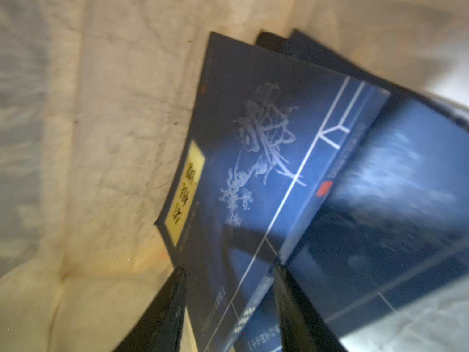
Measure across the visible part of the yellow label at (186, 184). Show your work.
Physical size: about 8.7 cm
Edge pixels: (170, 236), (199, 148)
Size in pixels = sqrt((199 - 170)^2 + (236 - 148)^2) = 93 px
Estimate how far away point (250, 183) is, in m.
0.120
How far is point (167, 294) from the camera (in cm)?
7.5
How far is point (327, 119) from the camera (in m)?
0.086
